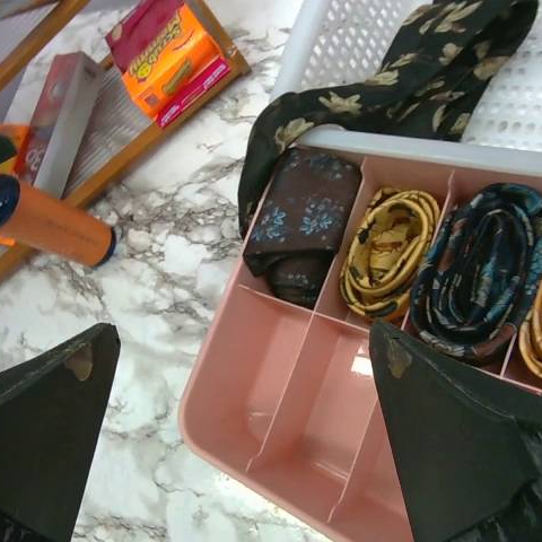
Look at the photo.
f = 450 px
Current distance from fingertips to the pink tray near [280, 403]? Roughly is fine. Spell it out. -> One hundred sixty-six millimetres
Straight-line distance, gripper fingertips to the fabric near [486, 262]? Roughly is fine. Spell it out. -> One hundred ninety millimetres
